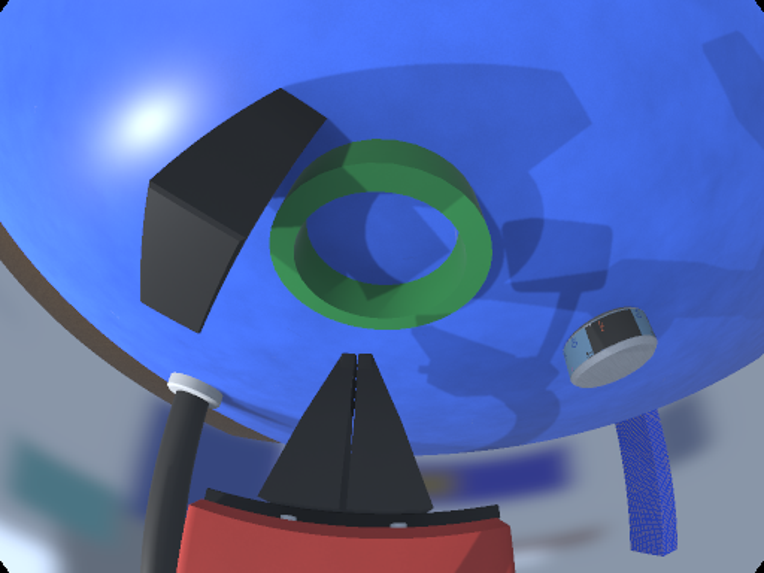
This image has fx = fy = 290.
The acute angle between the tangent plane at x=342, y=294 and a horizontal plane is 90°.
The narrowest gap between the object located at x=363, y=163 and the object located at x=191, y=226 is 0.005 metres.
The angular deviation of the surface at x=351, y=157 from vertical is 0°.
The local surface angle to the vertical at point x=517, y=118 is 90°.
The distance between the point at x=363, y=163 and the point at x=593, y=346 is 0.203 metres.
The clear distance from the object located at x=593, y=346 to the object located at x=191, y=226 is 0.221 metres.
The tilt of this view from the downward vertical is 49°.
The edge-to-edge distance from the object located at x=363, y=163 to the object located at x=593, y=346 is 0.124 metres.
